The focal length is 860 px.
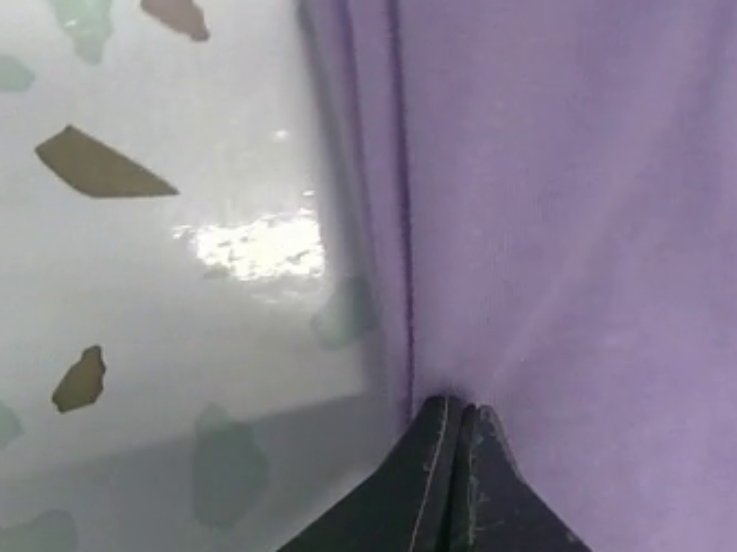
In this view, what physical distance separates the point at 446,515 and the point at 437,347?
0.058 m

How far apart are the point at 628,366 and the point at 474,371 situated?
43 mm

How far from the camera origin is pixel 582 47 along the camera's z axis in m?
0.157

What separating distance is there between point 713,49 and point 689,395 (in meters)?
0.079

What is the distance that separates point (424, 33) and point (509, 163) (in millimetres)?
29

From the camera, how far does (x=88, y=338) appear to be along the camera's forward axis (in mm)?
131

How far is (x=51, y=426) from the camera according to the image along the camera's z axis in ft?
0.432

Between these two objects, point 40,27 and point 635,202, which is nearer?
point 40,27

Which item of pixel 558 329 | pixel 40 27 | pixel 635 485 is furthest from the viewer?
pixel 635 485

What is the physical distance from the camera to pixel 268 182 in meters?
0.137

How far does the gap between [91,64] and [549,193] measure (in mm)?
82

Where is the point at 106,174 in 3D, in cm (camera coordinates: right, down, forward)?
(-3.6, -1.4, 12.7)

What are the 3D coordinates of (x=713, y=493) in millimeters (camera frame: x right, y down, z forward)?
(86, 55, 203)

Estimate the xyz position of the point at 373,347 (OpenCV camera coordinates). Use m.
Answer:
(0.001, 0.012, 0.152)

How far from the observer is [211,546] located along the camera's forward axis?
14.7cm

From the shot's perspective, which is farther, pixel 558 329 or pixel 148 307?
pixel 558 329

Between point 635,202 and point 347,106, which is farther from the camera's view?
point 635,202

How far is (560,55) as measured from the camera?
0.509ft

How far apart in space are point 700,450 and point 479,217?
91 mm

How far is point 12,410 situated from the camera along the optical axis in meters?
0.129

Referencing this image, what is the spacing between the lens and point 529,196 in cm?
15.8

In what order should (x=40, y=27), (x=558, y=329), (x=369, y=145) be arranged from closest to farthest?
1. (x=40, y=27)
2. (x=369, y=145)
3. (x=558, y=329)

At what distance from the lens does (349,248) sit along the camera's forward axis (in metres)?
0.146
